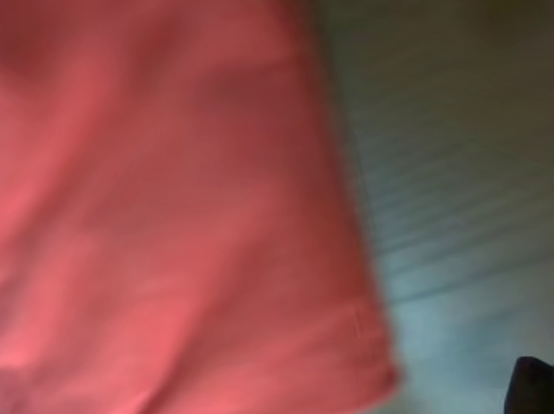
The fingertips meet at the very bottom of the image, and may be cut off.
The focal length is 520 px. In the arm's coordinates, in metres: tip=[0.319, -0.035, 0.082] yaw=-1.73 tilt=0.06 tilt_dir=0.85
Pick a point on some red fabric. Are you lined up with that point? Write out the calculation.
Red fabric: at (47, 205)
Going straight down, the gripper lands at: (262, 209)
Error right in the image ≈ -0.078 m
Error up in the image ≈ -0.001 m
Image right, in the arm's axes = (cos(yaw), sin(yaw)) = (cos(-1.73), sin(-1.73)) = (-0.159, -0.987)
Image up, in the arm's axes = (-sin(yaw), cos(yaw)) = (0.987, -0.159)
Move = error right × image right + error up × image up = -0.078 × (-0.159, -0.987) + (-0.001) × (0.987, -0.159) = (0.011, 0.077) m
Goal = tip + move = (0.319, -0.035) + (0.011, 0.077) = (0.330, 0.042) m
Length of the move = √(0.011² + 0.077²) = 0.078 m
Lined up (within 0.02 m)? 0.078 ≥ 0.02, so no
